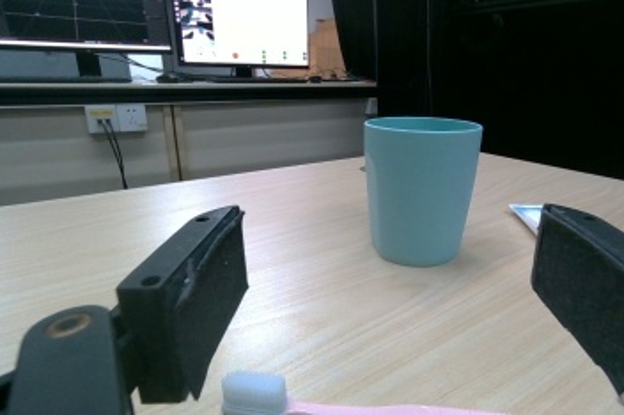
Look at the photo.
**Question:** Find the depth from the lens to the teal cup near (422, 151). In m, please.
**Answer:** 0.249 metres

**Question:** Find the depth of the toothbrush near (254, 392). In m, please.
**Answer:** 0.158 metres

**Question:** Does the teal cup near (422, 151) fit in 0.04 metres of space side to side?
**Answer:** no

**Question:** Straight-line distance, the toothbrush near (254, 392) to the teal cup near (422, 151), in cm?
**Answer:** 16.7 centimetres

